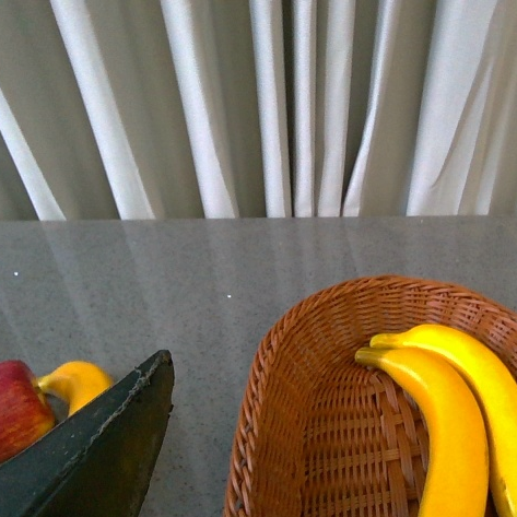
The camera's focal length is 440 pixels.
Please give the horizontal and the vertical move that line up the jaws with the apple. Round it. Left 9 inches; down 7 inches.
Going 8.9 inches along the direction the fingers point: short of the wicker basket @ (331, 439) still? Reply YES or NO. NO.
